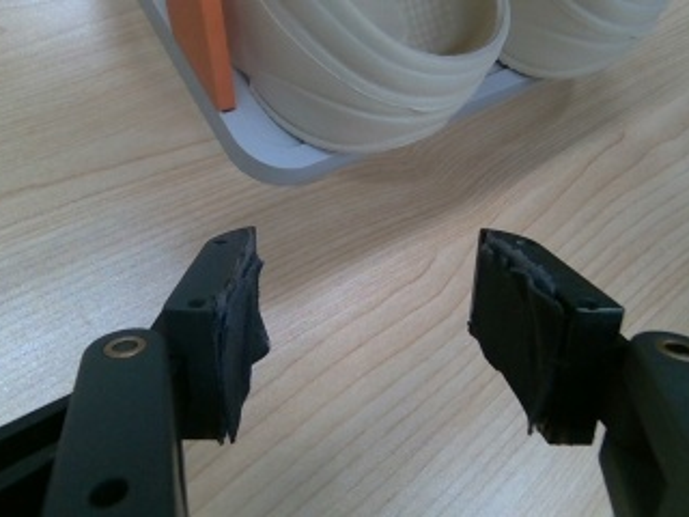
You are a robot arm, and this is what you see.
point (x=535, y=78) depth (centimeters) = 23.5
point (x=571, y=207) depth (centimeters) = 23.1
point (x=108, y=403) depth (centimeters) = 5.7
